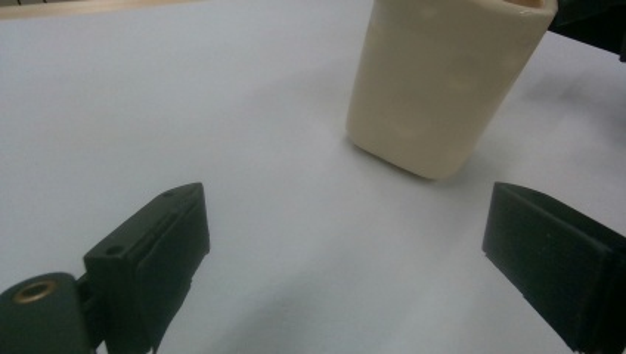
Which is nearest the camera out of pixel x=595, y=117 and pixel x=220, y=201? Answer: pixel x=220, y=201
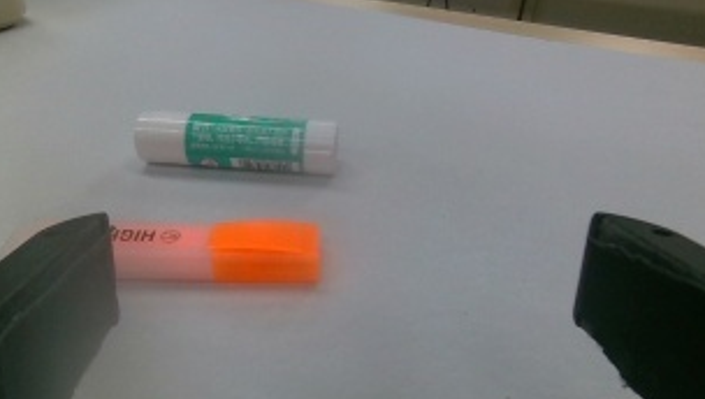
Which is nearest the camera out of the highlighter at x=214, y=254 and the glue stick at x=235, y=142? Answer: the highlighter
